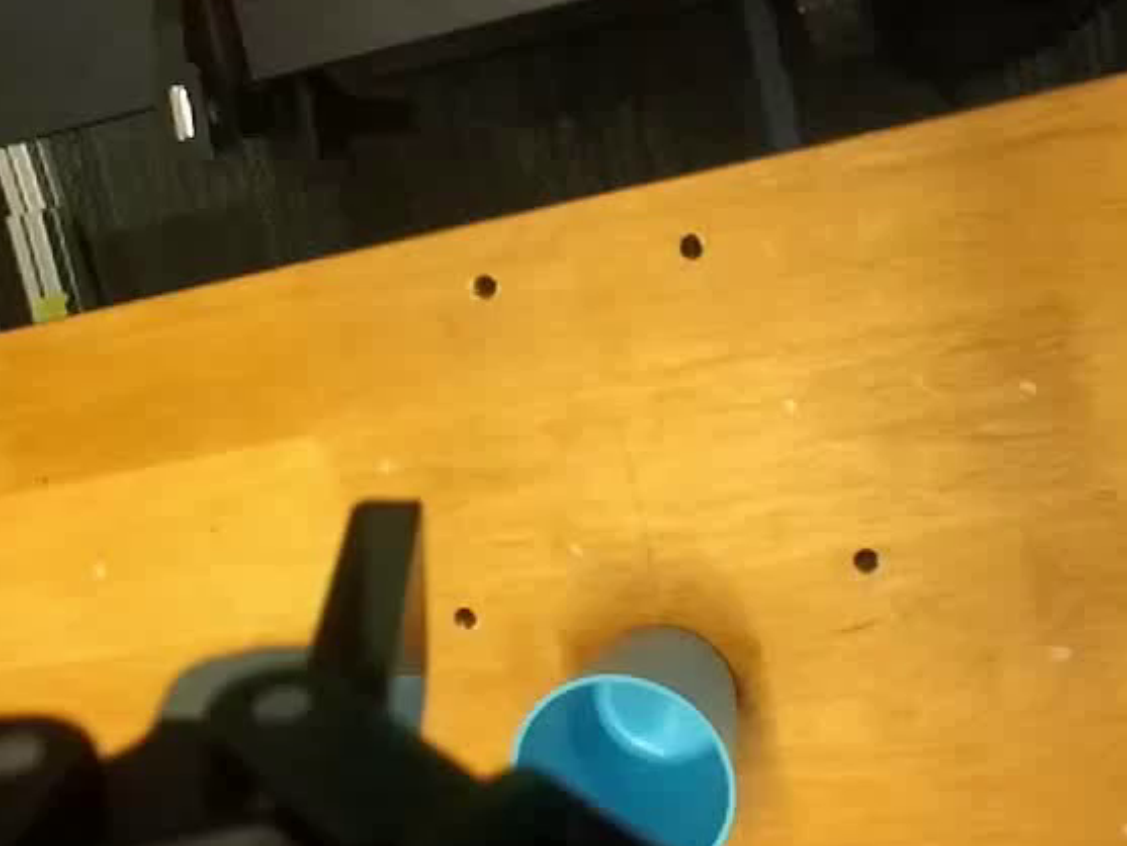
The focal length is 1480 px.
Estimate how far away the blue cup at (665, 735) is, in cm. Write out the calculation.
Physical size ≈ 7.1 cm
Edge pixels: (575, 681), (736, 779)
Apparent size = √((736 − 575)² + (779 − 681)²) = 188 px
Depth = focal length × physical size / apparent size = 1480 × 7.1 / 188 = 55.9 cm
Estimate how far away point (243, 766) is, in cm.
10.7
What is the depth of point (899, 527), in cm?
53.6
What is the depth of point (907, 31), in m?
1.195
